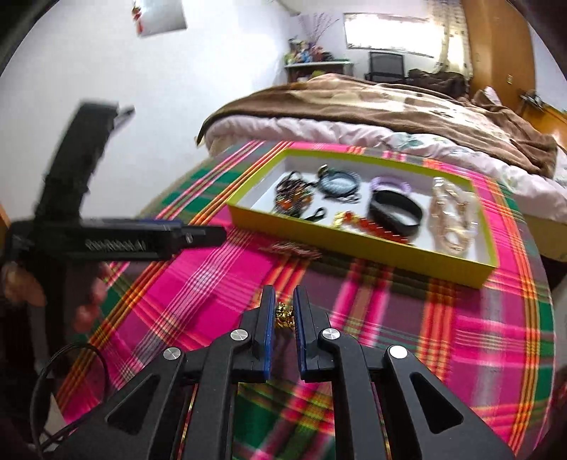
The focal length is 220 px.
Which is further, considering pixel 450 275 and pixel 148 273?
pixel 148 273

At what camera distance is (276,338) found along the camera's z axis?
0.15 m

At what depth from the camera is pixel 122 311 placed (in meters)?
0.18

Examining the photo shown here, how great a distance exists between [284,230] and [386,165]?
0.17 m

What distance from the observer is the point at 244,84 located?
1.62 metres

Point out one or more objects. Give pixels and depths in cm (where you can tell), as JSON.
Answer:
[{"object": "reddish-brown hair clip", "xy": [292, 249], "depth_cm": 20.5}, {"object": "yellow-green tray", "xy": [354, 247], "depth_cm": 18.3}, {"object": "gold chain", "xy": [284, 314]}]

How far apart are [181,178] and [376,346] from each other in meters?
1.58

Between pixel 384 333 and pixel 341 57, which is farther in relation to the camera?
pixel 341 57

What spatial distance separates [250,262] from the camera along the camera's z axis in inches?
8.22

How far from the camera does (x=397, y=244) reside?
154 millimetres

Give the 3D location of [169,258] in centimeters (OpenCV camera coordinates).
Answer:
(-6.5, 1.2, 11.3)

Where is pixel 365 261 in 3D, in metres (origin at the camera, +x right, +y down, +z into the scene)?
(0.076, 0.022, 0.187)

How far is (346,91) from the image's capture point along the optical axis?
33.27 inches

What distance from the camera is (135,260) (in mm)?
101

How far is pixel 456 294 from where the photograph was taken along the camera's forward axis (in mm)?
142

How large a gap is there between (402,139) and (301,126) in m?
0.32

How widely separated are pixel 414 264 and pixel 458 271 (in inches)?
1.69

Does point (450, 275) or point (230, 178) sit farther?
point (230, 178)
